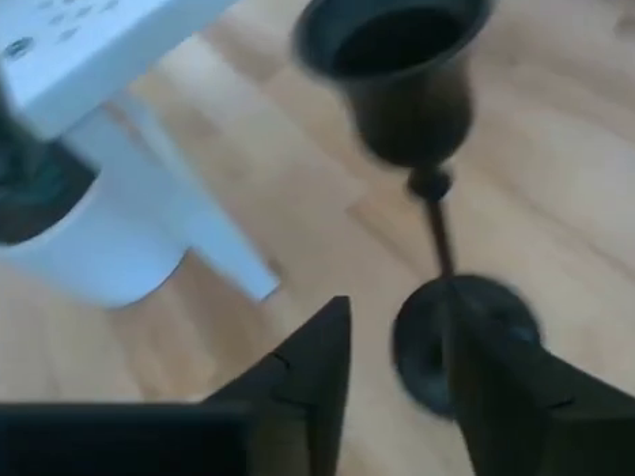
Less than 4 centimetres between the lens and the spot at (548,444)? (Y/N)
N.

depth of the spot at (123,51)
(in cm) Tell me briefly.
The z-distance from the camera to the spot at (123,51) is 13.4 centimetres.

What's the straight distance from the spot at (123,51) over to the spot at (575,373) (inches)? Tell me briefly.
Straight-line distance, the spot at (123,51) to the spot at (575,373): 5.5 inches.

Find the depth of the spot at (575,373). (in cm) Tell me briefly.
The camera sees the spot at (575,373) at a depth of 6.3 centimetres.

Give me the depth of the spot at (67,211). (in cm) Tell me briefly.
The distance from the camera to the spot at (67,211) is 24.4 centimetres.

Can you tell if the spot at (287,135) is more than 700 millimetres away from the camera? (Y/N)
N.

